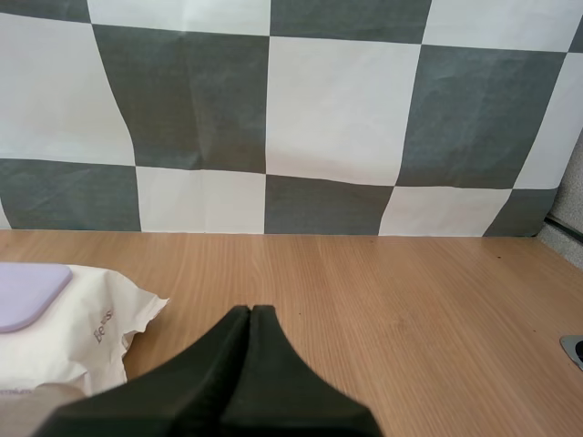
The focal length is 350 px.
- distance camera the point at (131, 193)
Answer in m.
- 0.43 m.
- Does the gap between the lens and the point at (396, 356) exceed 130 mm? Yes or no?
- Yes.
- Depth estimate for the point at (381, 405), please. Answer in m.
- 0.26 m.
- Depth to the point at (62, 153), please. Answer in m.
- 0.41 m.
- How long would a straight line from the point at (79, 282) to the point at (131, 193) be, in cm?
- 20 cm.
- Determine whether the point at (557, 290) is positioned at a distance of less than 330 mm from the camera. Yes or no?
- No.
